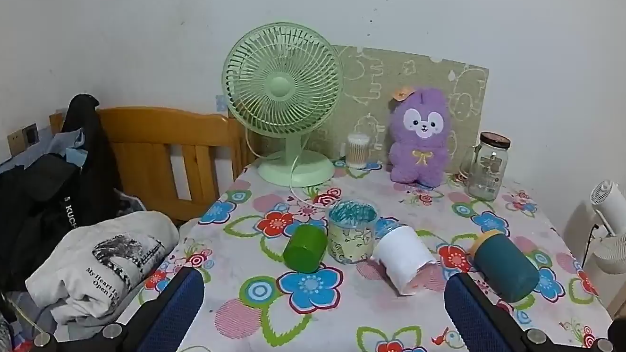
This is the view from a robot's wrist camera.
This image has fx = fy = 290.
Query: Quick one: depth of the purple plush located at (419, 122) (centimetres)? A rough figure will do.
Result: About 60 cm
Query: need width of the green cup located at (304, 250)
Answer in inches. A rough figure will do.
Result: About 2 in
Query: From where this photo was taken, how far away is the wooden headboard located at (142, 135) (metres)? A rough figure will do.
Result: About 0.76 m
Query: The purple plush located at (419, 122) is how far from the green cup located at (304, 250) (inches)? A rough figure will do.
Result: About 16 in
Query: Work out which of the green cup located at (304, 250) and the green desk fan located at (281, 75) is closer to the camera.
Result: The green cup
